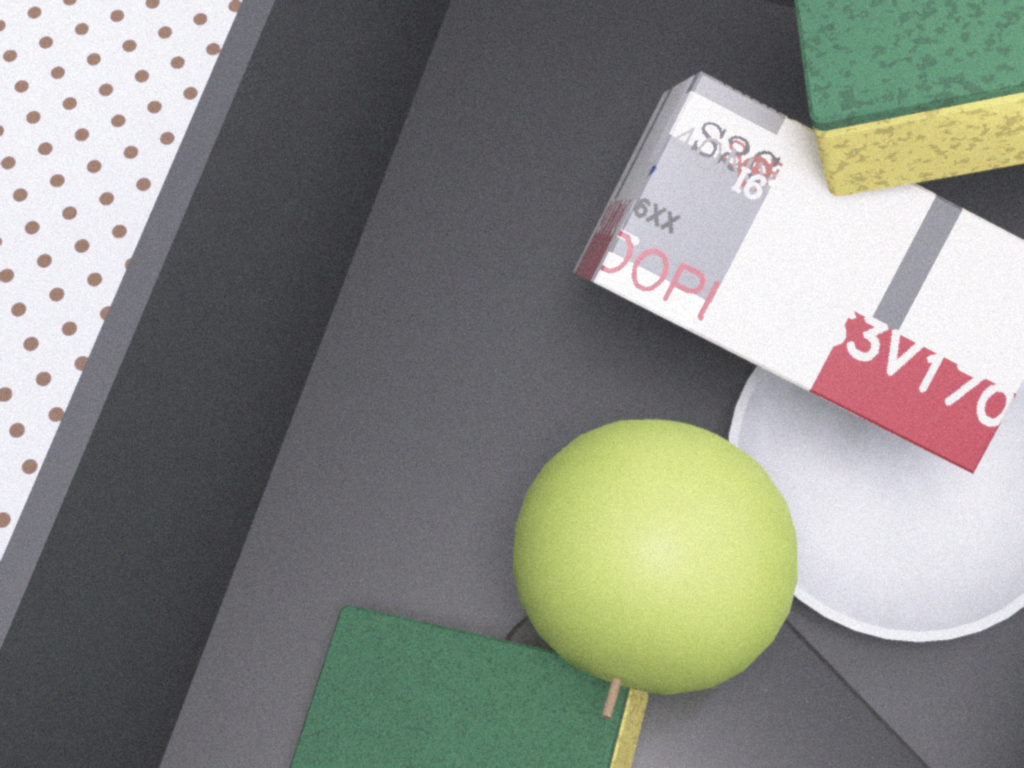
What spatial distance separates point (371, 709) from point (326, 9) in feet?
0.663

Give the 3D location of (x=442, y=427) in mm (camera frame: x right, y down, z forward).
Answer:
(-24, 15, 504)

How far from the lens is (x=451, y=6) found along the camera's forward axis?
55.6 cm

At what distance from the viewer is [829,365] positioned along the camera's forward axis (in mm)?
409

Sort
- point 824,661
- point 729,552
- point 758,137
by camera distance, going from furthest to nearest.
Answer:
1. point 824,661
2. point 758,137
3. point 729,552

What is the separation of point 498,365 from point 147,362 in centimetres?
17.9

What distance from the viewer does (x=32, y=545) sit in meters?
0.322

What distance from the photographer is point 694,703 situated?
0.466 meters

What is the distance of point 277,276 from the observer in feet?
1.435

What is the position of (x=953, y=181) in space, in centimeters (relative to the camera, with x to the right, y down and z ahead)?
(15.8, -7.2, 53.2)

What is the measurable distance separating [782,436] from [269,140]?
20.2 centimetres

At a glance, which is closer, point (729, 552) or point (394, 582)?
point (729, 552)

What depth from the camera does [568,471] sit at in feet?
1.282

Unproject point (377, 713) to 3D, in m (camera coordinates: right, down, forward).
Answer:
(-0.040, 0.097, 0.440)

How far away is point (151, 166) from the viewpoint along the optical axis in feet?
1.769

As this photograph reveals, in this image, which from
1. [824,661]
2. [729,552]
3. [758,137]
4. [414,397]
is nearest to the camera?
[729,552]

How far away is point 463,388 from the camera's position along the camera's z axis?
0.508 meters

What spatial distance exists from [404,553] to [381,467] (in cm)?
3.1

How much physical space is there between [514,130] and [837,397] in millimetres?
184

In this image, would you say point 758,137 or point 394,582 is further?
point 394,582

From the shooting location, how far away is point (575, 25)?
0.553 m

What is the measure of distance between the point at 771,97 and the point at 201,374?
0.829ft
